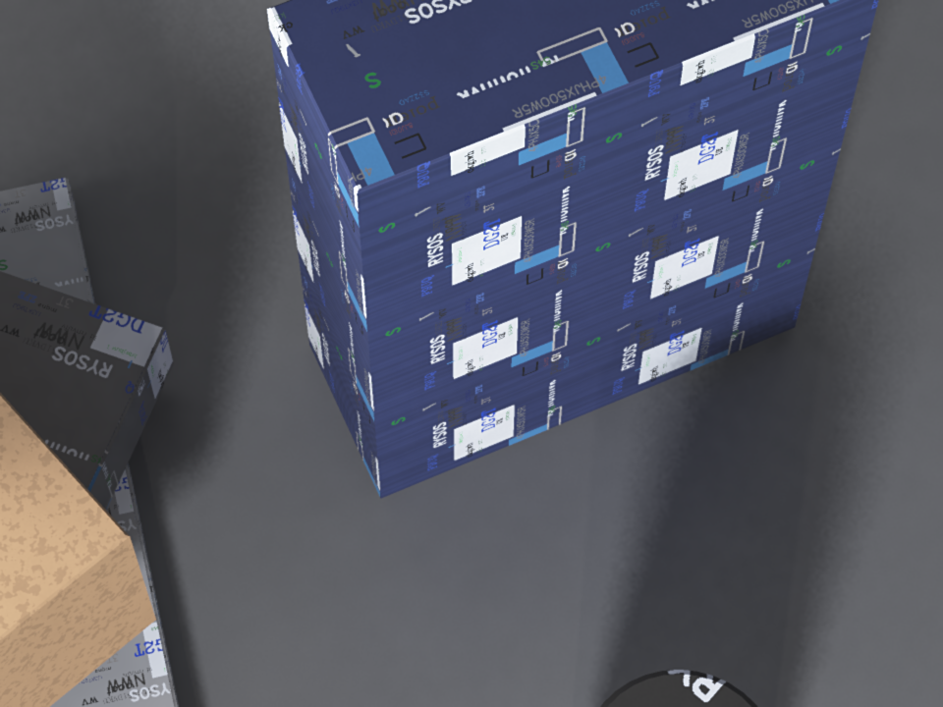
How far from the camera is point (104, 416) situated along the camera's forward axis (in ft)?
3.027

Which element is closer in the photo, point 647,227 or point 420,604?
point 647,227

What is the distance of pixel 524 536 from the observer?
95.3 centimetres

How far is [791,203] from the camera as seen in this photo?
2.901 ft

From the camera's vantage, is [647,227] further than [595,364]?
No

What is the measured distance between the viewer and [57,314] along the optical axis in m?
0.938

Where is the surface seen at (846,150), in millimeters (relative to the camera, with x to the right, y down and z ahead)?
(136, -74, 1014)

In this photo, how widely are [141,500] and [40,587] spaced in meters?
0.144

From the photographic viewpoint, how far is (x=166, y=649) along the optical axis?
0.930 metres

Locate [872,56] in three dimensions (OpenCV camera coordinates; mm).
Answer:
(148, -109, 1030)

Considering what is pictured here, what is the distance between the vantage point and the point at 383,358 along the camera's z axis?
85.4cm

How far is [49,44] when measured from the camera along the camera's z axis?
1.031 m

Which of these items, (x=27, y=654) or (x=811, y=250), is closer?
(x=27, y=654)

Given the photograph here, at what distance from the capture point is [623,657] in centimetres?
93.5

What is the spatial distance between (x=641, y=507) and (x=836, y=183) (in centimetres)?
14.5

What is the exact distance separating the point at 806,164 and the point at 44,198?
28.4 cm

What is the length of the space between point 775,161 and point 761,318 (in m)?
0.122
